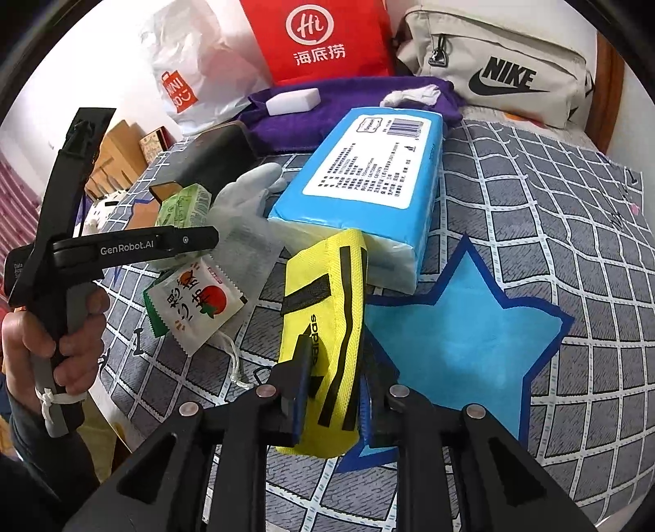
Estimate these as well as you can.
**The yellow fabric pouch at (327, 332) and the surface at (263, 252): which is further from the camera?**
The surface at (263, 252).

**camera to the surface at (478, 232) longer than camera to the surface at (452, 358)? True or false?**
True.

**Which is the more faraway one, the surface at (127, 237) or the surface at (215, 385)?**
The surface at (215, 385).

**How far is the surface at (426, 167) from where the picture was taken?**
5.4 in.

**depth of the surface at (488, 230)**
6.6 in.

